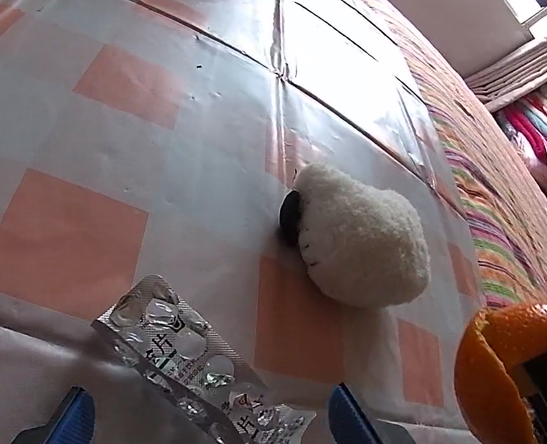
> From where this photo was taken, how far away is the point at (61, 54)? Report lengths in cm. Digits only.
17.6
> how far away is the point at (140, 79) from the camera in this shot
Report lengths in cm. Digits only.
20.3
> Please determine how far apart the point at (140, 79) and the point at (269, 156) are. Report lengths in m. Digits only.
0.090
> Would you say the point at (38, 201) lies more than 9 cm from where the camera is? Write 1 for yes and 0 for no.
1
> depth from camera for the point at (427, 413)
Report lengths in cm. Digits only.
21.9
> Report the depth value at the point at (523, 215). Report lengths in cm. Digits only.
77.5
